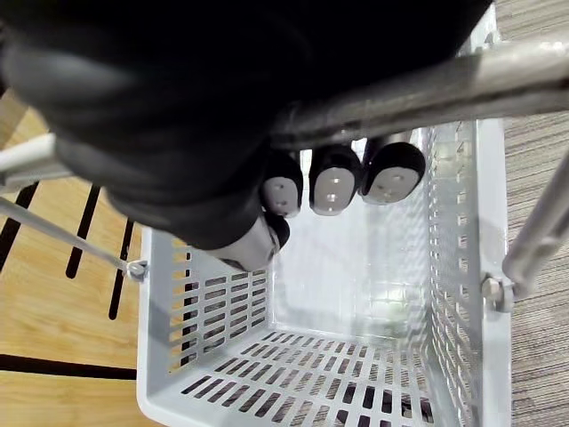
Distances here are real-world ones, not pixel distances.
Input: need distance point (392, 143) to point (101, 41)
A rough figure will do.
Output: 8 cm.
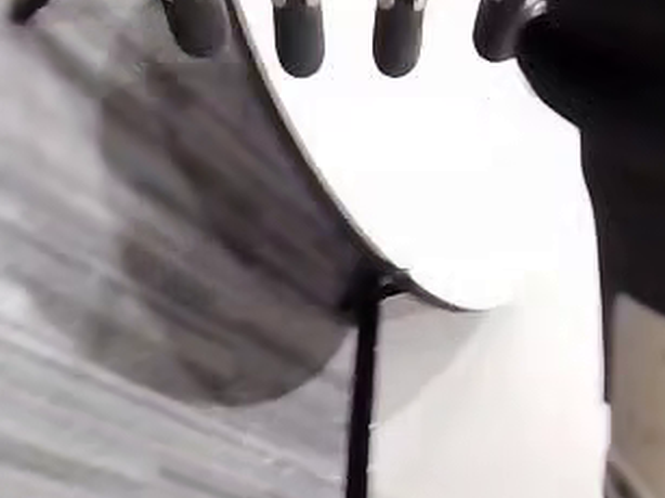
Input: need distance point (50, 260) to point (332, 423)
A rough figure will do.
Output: 66 cm.
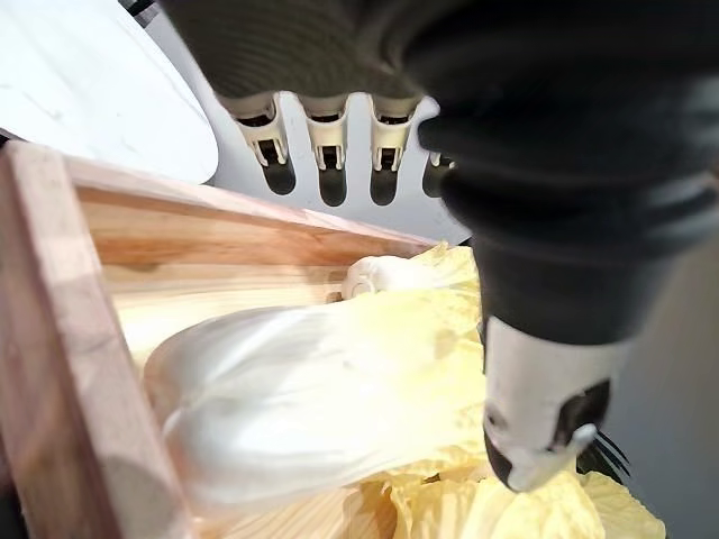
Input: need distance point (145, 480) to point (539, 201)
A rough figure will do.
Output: 12 cm.
